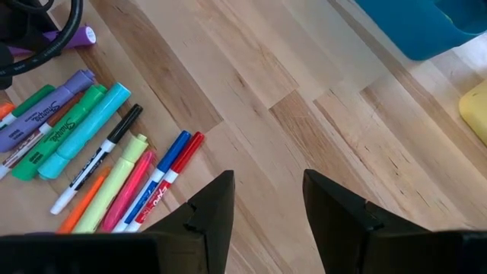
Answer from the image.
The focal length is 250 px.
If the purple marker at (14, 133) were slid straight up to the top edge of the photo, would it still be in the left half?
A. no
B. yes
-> B
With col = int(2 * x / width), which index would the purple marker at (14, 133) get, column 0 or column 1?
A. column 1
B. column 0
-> B
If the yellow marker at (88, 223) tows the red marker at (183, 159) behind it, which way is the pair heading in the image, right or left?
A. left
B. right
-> A
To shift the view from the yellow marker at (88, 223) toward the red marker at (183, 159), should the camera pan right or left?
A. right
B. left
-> A
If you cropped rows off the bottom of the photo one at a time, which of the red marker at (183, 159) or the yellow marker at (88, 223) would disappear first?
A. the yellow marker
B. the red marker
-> A
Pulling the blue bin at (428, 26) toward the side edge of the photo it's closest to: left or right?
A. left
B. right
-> B
